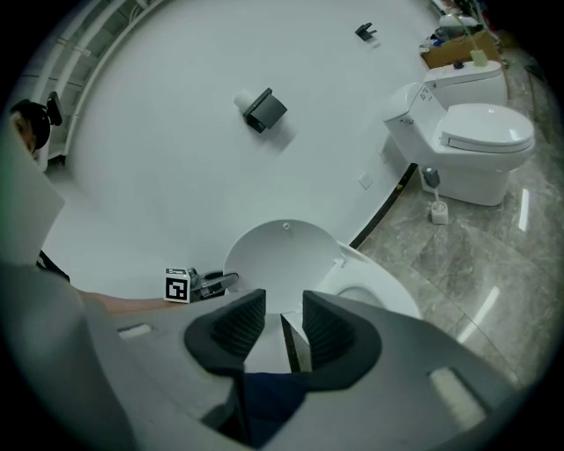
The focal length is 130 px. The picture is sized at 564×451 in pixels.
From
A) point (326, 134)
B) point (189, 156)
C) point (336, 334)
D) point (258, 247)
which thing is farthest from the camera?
point (326, 134)

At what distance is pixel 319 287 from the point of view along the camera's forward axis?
0.509 m

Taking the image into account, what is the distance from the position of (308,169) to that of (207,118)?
60.6 cm

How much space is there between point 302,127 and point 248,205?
52.1 cm

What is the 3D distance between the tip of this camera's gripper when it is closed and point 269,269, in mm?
325

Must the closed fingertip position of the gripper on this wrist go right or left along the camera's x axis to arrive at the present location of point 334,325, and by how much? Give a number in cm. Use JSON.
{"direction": "right", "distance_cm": 3.8}

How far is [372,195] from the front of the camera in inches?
32.23

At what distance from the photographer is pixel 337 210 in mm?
818

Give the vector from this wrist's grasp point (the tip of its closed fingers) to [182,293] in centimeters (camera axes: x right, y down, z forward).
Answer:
(-21.7, 10.3, 13.2)

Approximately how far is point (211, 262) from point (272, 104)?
0.967 m

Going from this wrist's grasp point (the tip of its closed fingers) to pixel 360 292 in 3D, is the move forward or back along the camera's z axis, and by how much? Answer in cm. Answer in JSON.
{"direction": "forward", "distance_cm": 26.7}

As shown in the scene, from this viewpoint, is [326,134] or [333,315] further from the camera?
[326,134]

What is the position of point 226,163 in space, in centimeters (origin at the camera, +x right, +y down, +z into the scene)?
(-29.0, -31.8, 62.2)

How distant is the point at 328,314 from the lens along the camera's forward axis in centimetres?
7.2

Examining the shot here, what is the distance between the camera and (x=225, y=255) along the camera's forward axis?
2.694 feet

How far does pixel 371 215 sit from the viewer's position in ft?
2.884

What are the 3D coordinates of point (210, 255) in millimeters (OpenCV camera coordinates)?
(-475, 205, 803)

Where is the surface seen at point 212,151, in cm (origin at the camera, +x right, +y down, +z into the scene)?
(-35.6, -37.5, 58.8)

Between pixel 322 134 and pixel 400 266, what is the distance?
0.893 meters

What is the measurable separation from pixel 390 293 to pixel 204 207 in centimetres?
90.6

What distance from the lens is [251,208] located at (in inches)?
28.87

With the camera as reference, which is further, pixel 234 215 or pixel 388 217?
pixel 388 217

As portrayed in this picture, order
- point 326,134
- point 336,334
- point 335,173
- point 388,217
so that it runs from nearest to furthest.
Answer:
point 336,334 → point 326,134 → point 335,173 → point 388,217

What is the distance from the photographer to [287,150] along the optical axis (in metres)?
0.645

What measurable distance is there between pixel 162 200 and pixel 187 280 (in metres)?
0.667

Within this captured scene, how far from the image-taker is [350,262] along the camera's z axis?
0.475 metres
